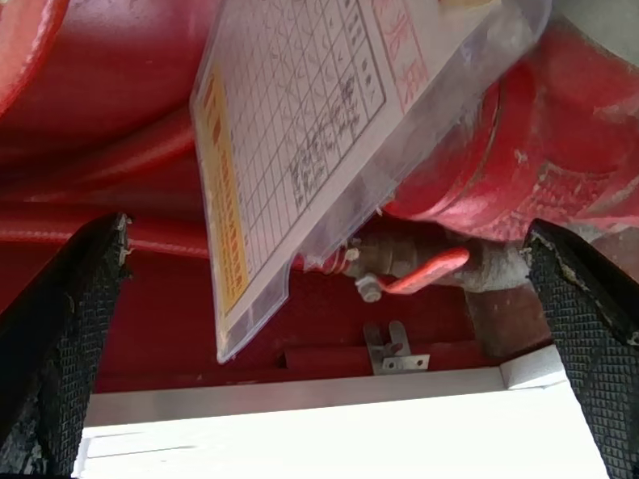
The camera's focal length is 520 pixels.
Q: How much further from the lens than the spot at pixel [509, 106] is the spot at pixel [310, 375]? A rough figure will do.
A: roughly 19 cm
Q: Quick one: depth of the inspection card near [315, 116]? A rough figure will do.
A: roughly 14 cm
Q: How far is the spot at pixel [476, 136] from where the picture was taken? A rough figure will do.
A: roughly 19 cm
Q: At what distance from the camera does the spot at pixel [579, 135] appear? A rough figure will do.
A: roughly 19 cm
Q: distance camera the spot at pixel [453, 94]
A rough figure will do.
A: roughly 9 cm
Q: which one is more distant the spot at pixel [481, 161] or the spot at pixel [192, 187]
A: the spot at pixel [192, 187]
